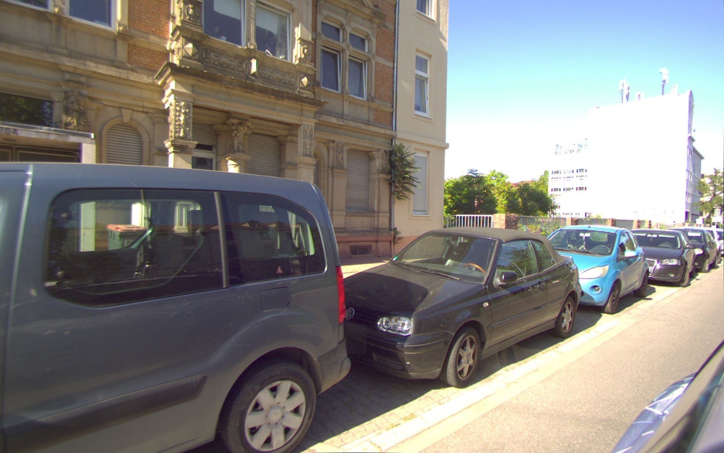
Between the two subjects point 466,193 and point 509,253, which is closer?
point 509,253

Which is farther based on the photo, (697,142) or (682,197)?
(697,142)

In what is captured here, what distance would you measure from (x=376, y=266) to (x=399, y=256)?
0.34 m

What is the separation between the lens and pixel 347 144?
1224cm

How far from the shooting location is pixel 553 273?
4.77 meters

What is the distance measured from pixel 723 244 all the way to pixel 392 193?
14.7 metres

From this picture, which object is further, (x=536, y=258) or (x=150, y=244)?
(x=536, y=258)

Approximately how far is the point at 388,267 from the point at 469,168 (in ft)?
113

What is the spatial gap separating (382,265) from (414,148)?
1012 cm

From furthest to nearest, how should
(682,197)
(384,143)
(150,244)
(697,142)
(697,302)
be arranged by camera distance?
(697,142)
(682,197)
(384,143)
(697,302)
(150,244)

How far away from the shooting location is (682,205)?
5948cm

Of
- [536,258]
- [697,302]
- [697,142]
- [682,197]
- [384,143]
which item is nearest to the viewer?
[536,258]

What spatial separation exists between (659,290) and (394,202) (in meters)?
7.79

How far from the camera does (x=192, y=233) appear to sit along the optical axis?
2025mm

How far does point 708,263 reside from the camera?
500 inches

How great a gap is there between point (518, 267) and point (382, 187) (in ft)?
29.8

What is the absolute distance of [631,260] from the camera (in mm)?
7053

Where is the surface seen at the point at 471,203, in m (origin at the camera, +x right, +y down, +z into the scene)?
(11.03, -1.73, 36.22)

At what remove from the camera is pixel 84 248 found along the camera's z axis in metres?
1.81

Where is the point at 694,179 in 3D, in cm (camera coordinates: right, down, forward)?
(5524, -666, 6133)

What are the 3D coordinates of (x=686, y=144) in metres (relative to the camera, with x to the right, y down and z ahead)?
(52.08, -11.85, 59.16)

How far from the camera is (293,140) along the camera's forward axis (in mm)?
11091

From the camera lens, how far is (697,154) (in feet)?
208
